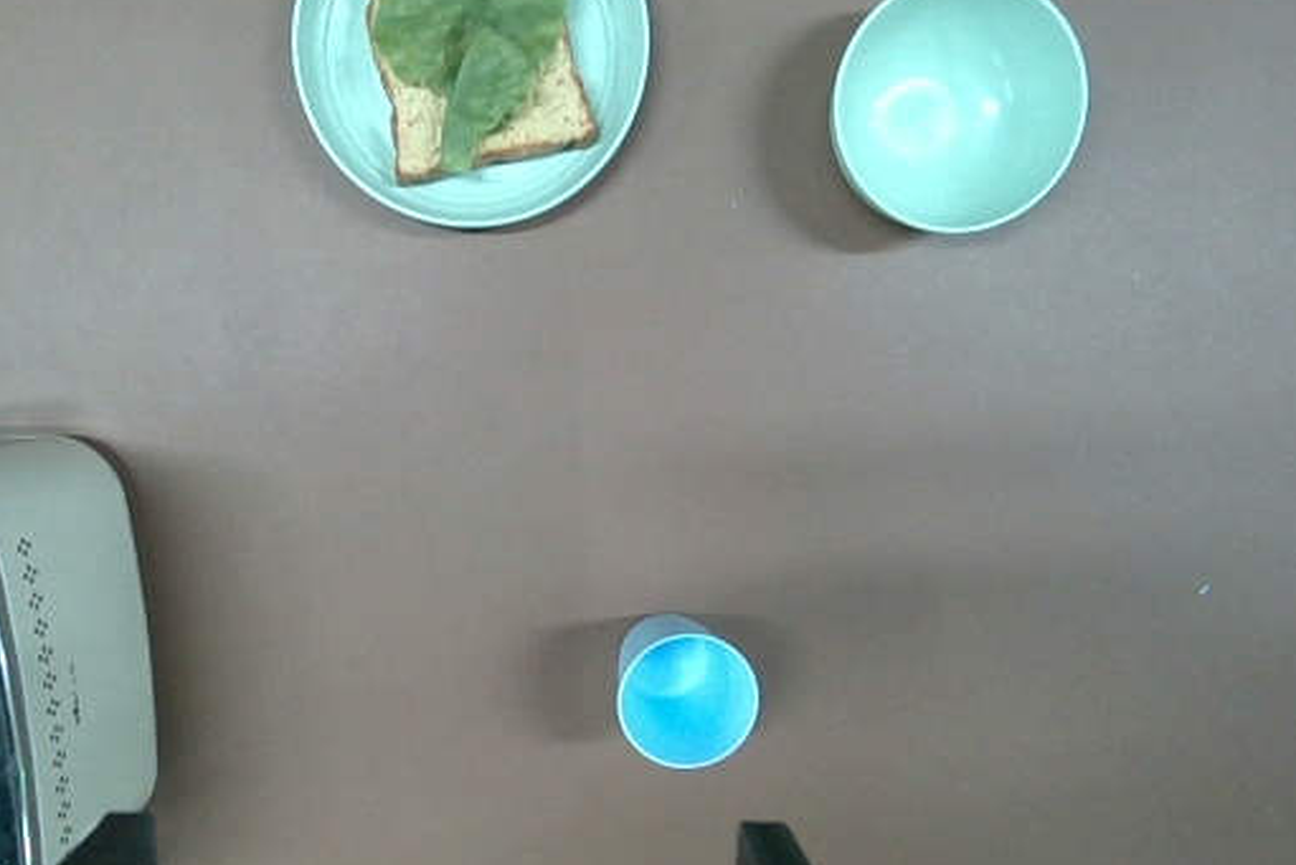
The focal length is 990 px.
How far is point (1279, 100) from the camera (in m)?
0.570
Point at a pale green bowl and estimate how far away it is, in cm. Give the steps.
Position in the image: (962, 84)
Edges: (833, 101), (1086, 101)
Size in the image = 1086 - 833 = 253 px
Physical size ~ 13.3 cm
Distance = focal length * physical size / size in the image = 990 * 13.3 / 253 = 52.0 cm
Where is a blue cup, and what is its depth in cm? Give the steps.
Position in the image: (686, 693)
Edges: (687, 620), (687, 767)
Size in the image = 767 - 620 = 147 px
Physical size ~ 8.3 cm
Distance = focal length * physical size / size in the image = 990 * 8.3 / 147 = 55.9 cm
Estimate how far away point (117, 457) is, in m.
0.602
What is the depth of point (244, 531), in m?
0.609
